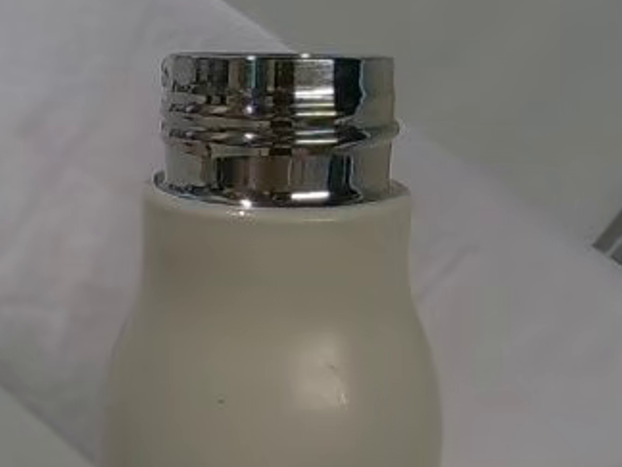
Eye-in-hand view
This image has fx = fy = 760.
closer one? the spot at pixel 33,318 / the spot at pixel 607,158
spot at pixel 33,318
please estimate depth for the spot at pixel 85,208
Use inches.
22.5
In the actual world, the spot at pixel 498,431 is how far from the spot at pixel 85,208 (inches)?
13.4
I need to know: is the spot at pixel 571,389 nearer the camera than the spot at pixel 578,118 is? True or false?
True.
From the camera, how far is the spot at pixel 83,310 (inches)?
22.5
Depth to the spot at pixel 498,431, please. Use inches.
19.9
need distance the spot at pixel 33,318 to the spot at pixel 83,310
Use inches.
1.8
